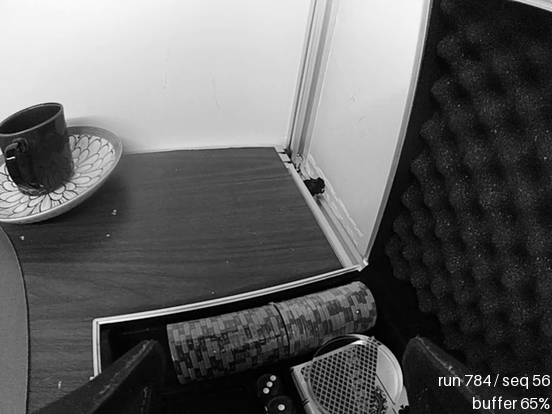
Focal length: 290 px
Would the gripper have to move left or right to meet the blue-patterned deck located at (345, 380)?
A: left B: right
B
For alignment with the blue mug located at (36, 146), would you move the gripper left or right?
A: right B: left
B
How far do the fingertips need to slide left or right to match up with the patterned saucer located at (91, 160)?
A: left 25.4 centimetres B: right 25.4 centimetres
A
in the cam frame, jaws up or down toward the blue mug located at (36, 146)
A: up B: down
A
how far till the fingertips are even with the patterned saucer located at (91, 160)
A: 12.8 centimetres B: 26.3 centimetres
B
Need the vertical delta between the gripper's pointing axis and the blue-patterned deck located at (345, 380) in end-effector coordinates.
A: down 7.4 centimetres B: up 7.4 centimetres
A
